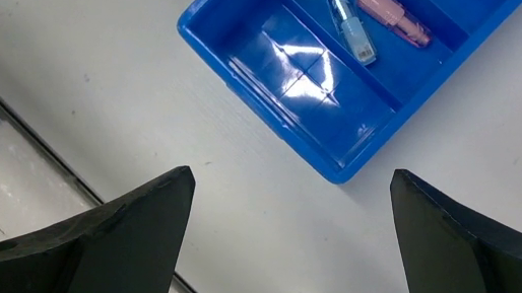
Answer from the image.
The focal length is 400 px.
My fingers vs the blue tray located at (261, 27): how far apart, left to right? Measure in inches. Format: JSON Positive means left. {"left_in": 1.6}
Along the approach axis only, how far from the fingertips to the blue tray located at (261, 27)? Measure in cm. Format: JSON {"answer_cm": 26.2}
